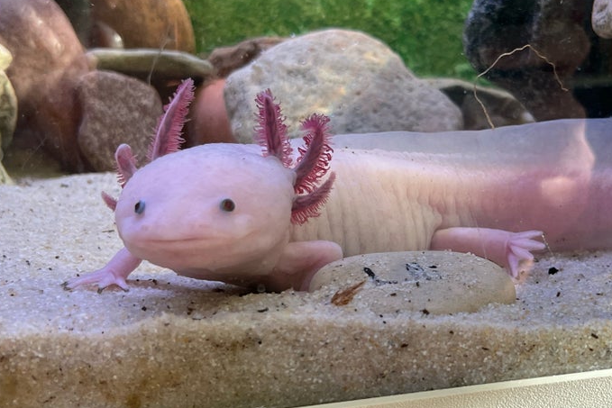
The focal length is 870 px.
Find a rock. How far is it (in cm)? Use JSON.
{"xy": [337, 86], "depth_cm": 28.6}
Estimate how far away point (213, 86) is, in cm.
26.8
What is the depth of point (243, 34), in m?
0.26
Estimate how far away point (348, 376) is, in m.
0.22
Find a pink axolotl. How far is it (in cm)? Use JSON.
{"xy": [431, 194], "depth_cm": 30.0}
